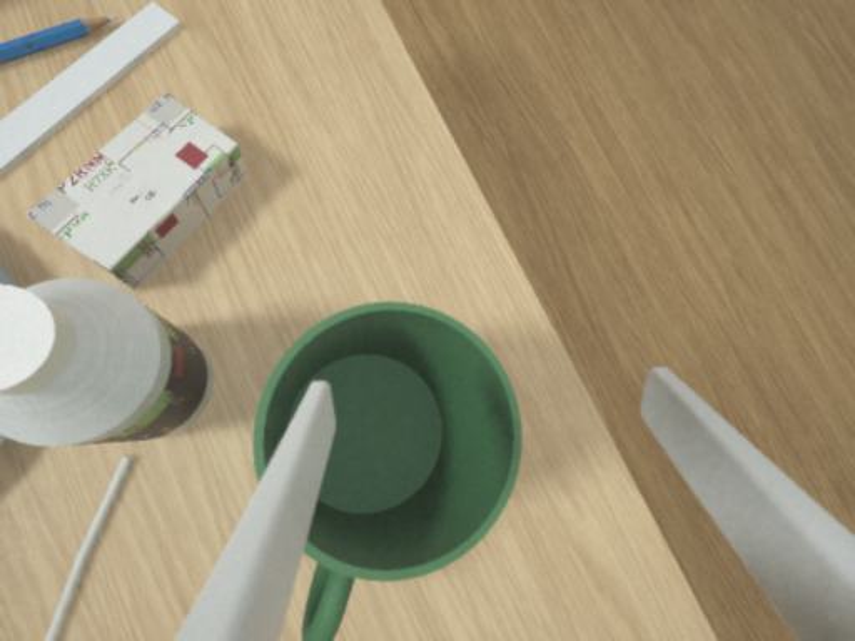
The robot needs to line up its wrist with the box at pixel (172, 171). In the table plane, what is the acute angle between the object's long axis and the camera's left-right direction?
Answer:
about 56°
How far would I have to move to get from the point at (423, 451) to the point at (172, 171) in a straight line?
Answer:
about 8.1 inches
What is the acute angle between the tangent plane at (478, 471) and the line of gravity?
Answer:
about 0°
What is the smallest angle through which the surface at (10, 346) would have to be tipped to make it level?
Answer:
about 0°
